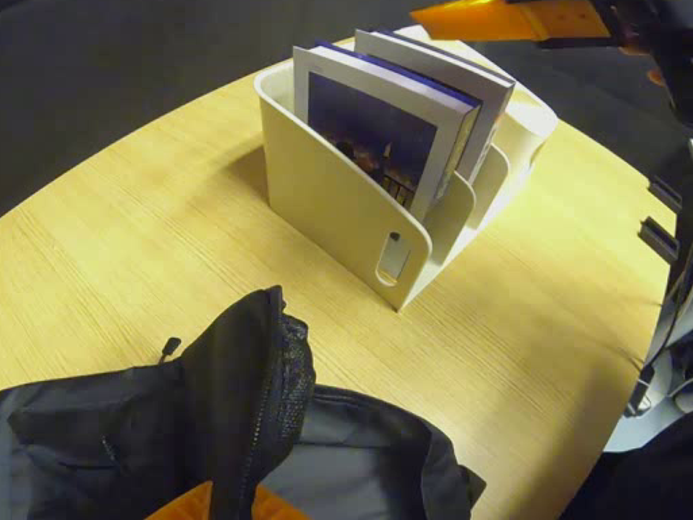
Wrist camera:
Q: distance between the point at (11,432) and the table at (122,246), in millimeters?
~280 millimeters
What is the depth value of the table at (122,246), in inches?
18.1 inches or so.
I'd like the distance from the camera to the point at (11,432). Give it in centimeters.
Close to 24.8 centimeters.
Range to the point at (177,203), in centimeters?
About 51.3 centimeters.
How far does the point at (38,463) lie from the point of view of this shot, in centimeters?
I'd estimate 24.0 centimeters.
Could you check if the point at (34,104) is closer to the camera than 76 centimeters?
yes
